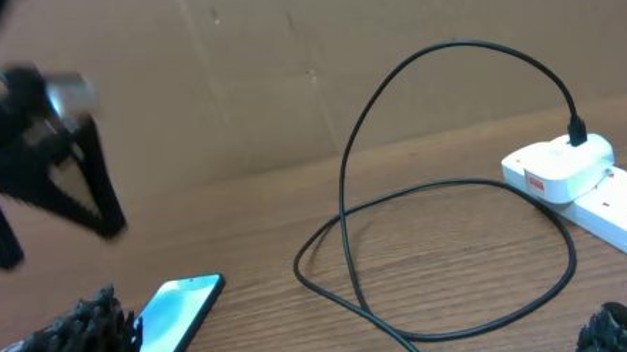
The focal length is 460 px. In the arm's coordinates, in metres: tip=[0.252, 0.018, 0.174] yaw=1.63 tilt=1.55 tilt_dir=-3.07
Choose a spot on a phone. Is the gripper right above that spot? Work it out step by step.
Phone: at (171, 315)
Going straight down, the gripper lands: below the image
Offset right in the image ≈ -0.249 m
Offset up in the image ≈ 0.246 m
Image right, in the arm's axes = (cos(yaw), sin(yaw)) = (cos(1.63), sin(1.63)) = (-0.059, 0.998)
Image up, in the arm's axes = (-sin(yaw), cos(yaw)) = (-0.998, -0.059)
Move = offset right × image right + offset up × image up = -0.249 × (-0.059, 0.998) + 0.246 × (-0.998, -0.059) = (-0.231, -0.263) m
New position = tip + move = (0.252, 0.018) + (-0.231, -0.263) = (0.021, -0.245) m
Distance to move = √((-0.231)² + (-0.263)²) = 0.350 m
Lined up (within 0.02 m)? 0.350 ≥ 0.02, so no
